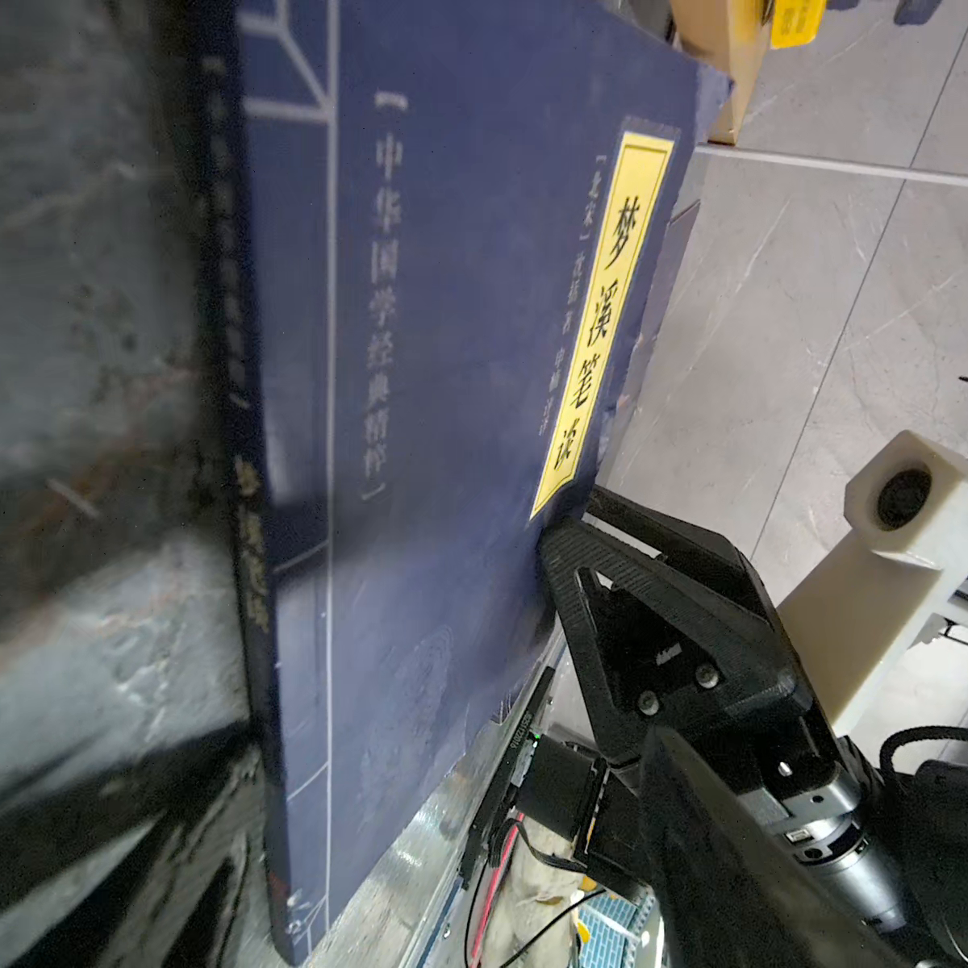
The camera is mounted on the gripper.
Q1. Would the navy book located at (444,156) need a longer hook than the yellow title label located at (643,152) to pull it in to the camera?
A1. no

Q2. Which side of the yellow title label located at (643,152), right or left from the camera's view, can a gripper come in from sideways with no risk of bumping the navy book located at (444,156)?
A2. right

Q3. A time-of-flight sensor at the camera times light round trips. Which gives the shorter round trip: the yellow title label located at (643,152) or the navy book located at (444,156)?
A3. the navy book

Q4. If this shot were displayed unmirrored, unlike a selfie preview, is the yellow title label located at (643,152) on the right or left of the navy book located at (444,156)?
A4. right

